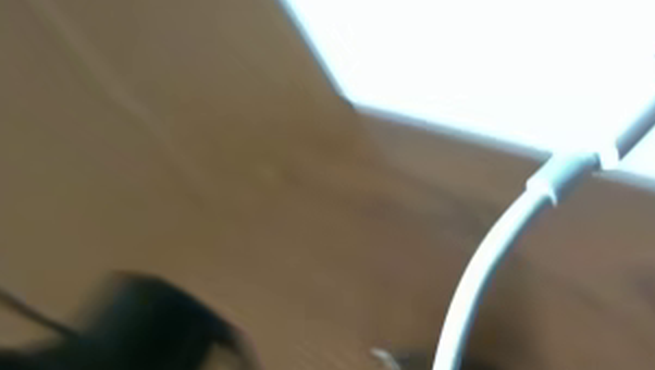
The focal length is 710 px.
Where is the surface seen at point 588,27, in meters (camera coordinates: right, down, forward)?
(0.201, -0.121, 0.524)

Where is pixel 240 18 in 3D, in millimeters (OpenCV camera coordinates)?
(-96, -191, 838)

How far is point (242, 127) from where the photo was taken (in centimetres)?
88.0

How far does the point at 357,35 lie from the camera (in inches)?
31.28

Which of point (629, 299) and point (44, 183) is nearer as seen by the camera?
point (629, 299)

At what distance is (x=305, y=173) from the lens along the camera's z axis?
870 mm

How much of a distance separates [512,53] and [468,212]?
159mm

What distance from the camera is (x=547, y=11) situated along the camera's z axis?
545mm

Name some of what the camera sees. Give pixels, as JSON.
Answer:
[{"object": "white cable", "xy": [490, 262]}]

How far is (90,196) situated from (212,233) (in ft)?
0.486

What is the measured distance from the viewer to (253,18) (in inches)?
33.32

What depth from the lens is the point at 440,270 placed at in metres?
0.646

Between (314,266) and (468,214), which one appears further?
(314,266)

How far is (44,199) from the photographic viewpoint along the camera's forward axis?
0.774 meters

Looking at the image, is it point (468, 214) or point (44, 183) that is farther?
point (44, 183)

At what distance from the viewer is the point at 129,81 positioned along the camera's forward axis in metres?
0.789

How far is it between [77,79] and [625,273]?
1.854ft

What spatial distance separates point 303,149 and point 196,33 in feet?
0.636
